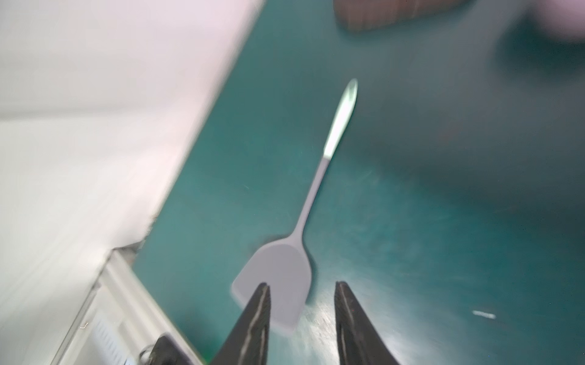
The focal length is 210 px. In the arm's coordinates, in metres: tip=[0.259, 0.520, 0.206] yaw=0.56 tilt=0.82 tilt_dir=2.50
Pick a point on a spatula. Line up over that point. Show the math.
Spatula: pixel (279, 266)
Spot straight below the gripper: (352, 261)
Gap right in the image ~ -0.097 m
Gap up in the image ~ -0.009 m
Image right, in the arm's axes = (cos(yaw), sin(yaw)) = (cos(0.56), sin(0.56)) = (0.847, 0.531)
Image up, in the arm's axes = (-sin(yaw), cos(yaw)) = (-0.531, 0.847)
Move = gap right * image right + gap up * image up = -0.097 * (0.847, 0.531) + (-0.009) * (-0.531, 0.847) = (-0.077, -0.059) m
Target = tip + move = (0.259, 0.520) + (-0.077, -0.059) = (0.182, 0.461) m
Distance to move = sqrt((-0.077)**2 + (-0.059)**2) = 0.097 m
Lined up before moving (within 0.02 m)? 0.097 >= 0.02, so no
